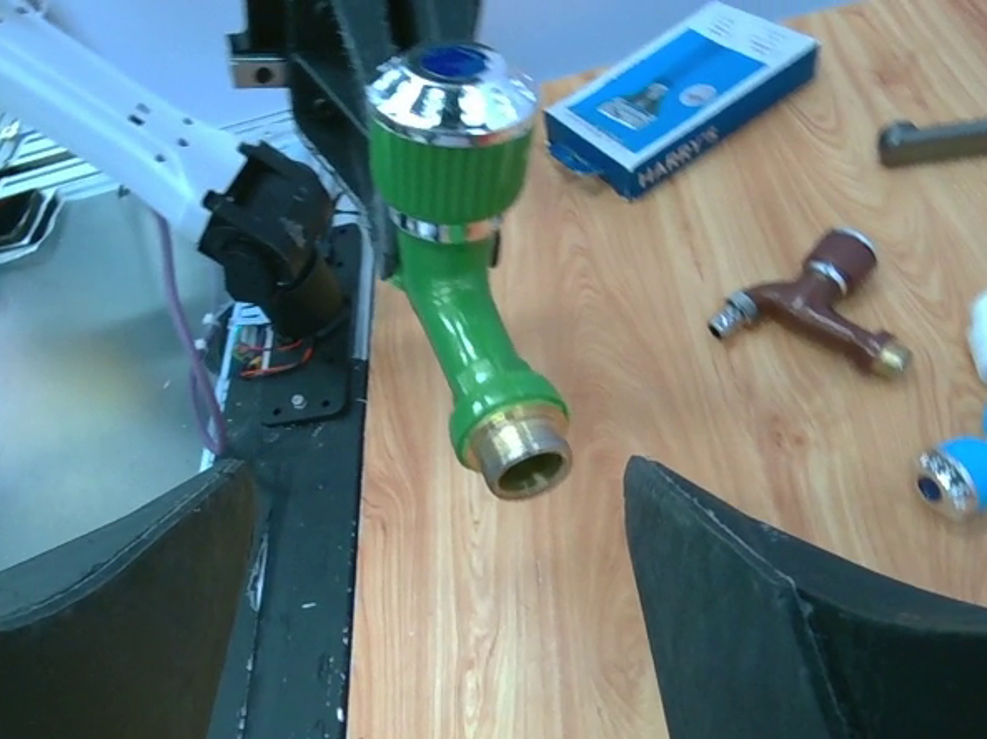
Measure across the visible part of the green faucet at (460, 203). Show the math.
Real size ≈ 9.7 cm
Endpoints: (445, 43), (488, 489)
Size in pixels = √((488 − 445)² + (489 − 43)²) = 448 px
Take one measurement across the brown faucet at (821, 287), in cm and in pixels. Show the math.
Real size ≈ 7.2 cm
Endpoints: (810, 339), (835, 230)
Size in pixels = √((835 − 810)² + (339 − 230)²) = 112 px
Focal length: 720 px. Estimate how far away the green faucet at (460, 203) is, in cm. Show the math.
Distance = focal length × real size / size in pixels = 720 × 9.7 / 448 = 15.6 cm
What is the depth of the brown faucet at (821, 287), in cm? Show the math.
Distance = focal length × real size / size in pixels = 720 × 7.2 / 112 = 46.3 cm
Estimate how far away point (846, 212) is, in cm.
50.0
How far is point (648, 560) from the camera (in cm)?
13.3
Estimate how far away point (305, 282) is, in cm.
52.1
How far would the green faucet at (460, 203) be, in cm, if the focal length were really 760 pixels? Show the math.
Distance = focal length × real size / size in pixels = 760 × 9.7 / 448 = 16.5 cm
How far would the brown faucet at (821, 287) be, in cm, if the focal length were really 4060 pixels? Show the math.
Distance = focal length × real size / size in pixels = 4060 × 7.2 / 112 = 261.0 cm
